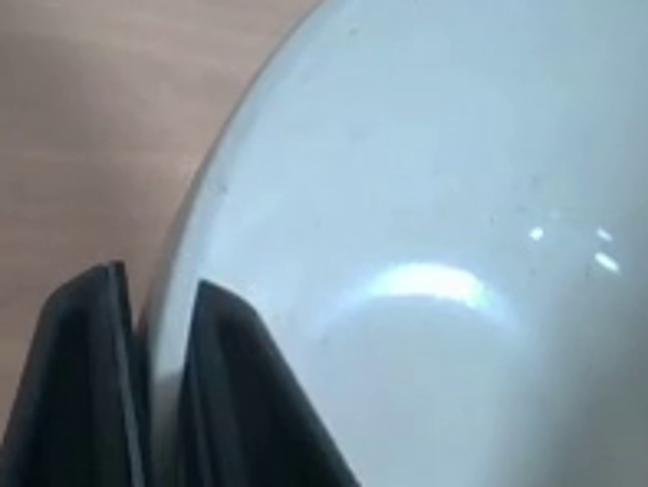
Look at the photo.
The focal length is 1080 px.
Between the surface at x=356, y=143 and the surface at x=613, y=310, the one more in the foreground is the surface at x=356, y=143.
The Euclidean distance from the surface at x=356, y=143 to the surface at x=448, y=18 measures 2 cm.
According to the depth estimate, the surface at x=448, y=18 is 15 cm from the camera.
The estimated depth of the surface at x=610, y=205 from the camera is 18 cm.
